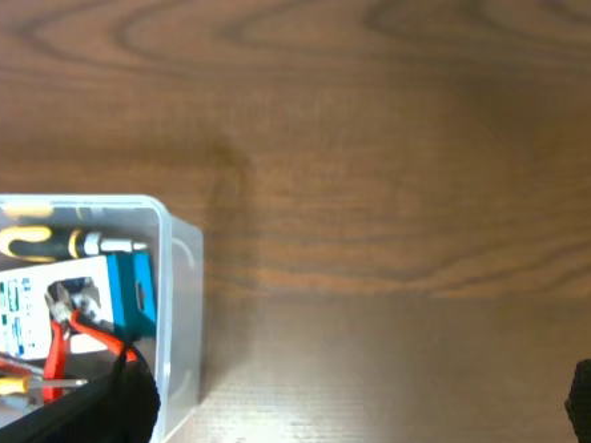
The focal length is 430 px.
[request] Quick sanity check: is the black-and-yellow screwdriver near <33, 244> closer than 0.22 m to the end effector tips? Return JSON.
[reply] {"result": false}
